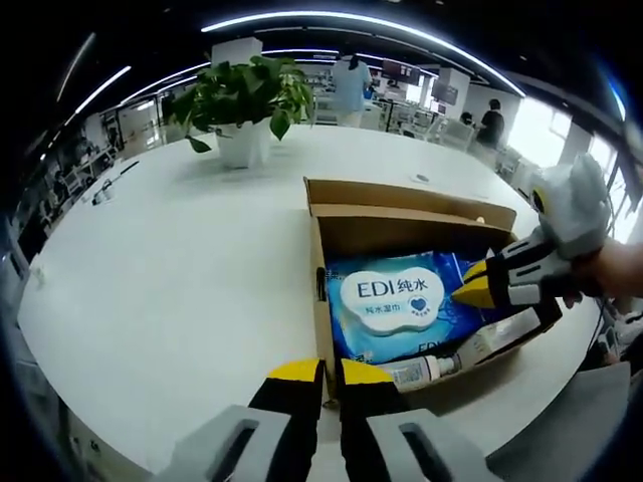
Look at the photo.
Q1. Looking at this photo, what's the depth of the small bottle at (442, 364)? Answer in a sentence.
A1. The depth is 6.5 inches.

Q2. Looking at this photo, what's the depth of the lid at (407, 196)? Tell me briefly.
A2. Estimated at 13.8 inches.

Q3. camera to the white table at (181, 261) distance pls
Tell me briefly.
A3. Looks like 10.1 inches.

